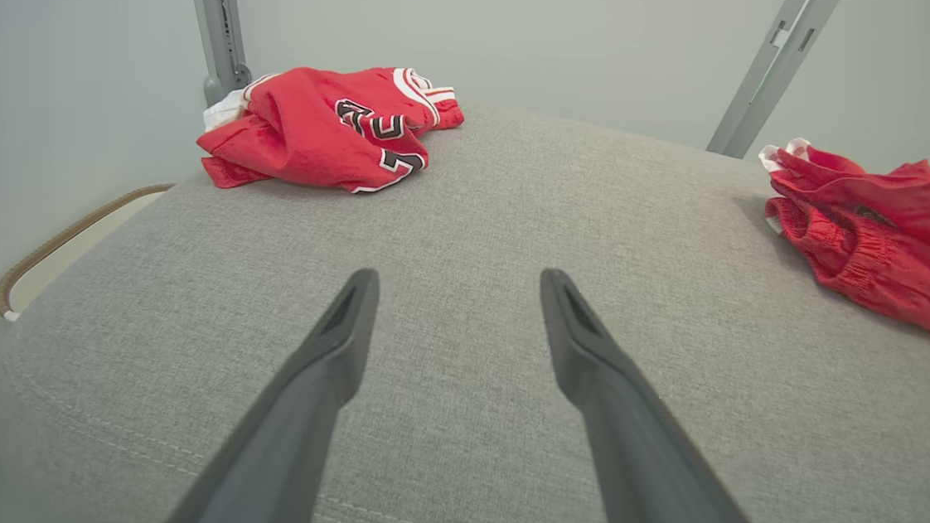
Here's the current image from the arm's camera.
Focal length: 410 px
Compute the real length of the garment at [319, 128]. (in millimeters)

Around 178 millimeters long.

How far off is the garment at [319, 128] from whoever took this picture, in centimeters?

Approximately 28 centimeters.

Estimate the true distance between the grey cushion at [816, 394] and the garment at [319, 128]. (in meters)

It's about 0.34 meters.

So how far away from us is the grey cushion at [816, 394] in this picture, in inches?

Roughly 9 inches from the viewpoint.

